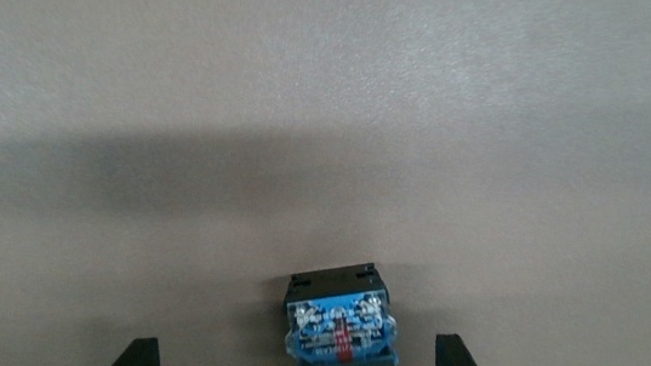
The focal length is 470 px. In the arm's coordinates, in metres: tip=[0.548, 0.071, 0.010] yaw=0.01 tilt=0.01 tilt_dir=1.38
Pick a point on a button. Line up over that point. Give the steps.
Button: pixel (340, 349)
Where the gripper would land: (298, 344)
Error right in the picture ≈ 0.014 m
Error up in the picture ≈ 0.008 m
Picture right, in the arm's axes = (cos(yaw), sin(yaw)) = (cos(0.01), sin(0.01)) = (1.000, 0.010)
Picture up, in the arm's axes = (-sin(yaw), cos(yaw)) = (-0.010, 1.000)
Move = error right × picture right + error up × picture up = 0.014 × (1.000, 0.010) + 0.008 × (-0.010, 1.000) = (0.014, 0.008) m
New position = tip + move = (0.548, 0.071) + (0.014, 0.008) = (0.562, 0.079) m
Distance to move = √(0.014² + 0.008²) = 0.016 m
Lined up before moving (within 0.02 m)? 0.016 < 0.02, so yes
